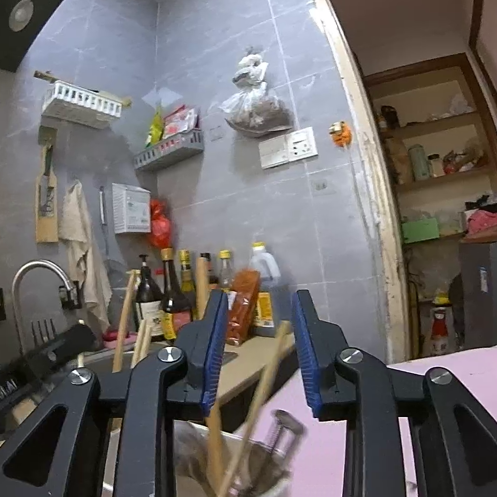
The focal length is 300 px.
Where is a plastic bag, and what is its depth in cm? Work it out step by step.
Location: (159, 237)
Edge pixels: (159, 249), (161, 201)
Apparent size = √((161 − 159)² + (249 − 201)²) = 48 px
True size ≈ 16.7 cm
Depth = focal length × true size ÷ apparent size = 300 × 16.7 ÷ 48 = 104.4 cm
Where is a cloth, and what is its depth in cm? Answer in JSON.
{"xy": [86, 263], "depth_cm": 73.8}
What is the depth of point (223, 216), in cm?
94.3
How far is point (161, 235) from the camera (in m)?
0.975
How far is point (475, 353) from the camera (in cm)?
32.2
